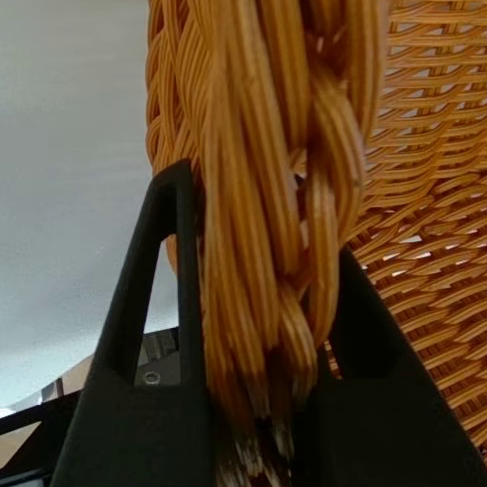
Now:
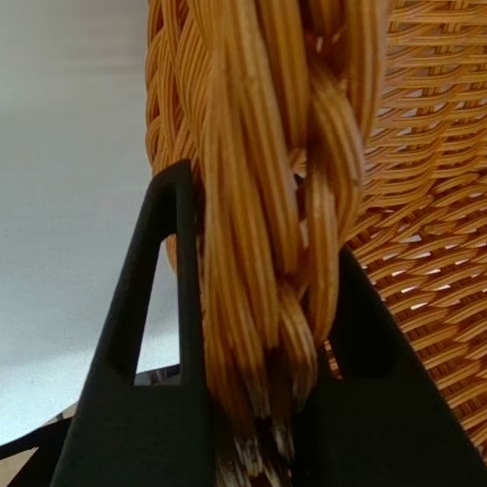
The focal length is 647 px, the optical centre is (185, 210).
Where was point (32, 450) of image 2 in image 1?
[35, 424]
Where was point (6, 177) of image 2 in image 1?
[5, 137]
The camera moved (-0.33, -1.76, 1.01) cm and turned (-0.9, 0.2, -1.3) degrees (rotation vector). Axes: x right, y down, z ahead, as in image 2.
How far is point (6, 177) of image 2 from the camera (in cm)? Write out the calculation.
In image 1: (5, 137)
Lens distortion: small
Corrected for the turn = (5, 137) rotated by (0.9, -0.2, 1.3) degrees = (4, 123)
Parallax in y = 123 - 177 = -54 px
Pixels from centre = 123 - 210 = -87 px
Depth = (focal length * move down - pixels from centre * move ahead) / parallax = (647 * (-1.76) - (-87) * 1.01) / (-54) = (-1138.72 - (-87.87)) / (-54) = -1050.85 / (-54) = 19.5 cm
